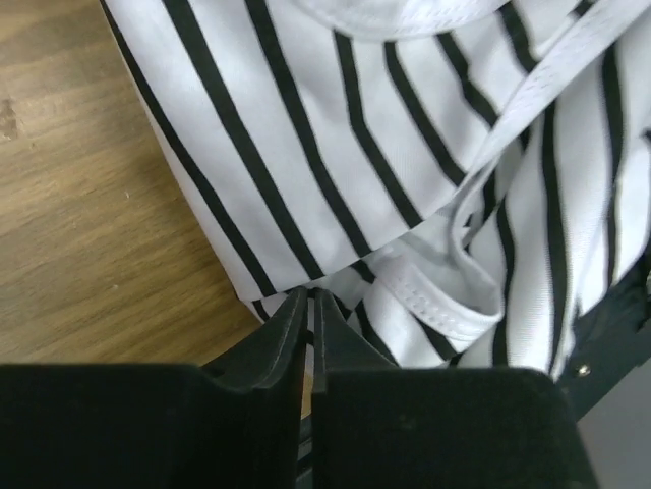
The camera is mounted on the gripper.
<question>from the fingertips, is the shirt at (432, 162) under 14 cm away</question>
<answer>yes</answer>
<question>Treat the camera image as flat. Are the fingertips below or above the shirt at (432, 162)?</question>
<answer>below</answer>
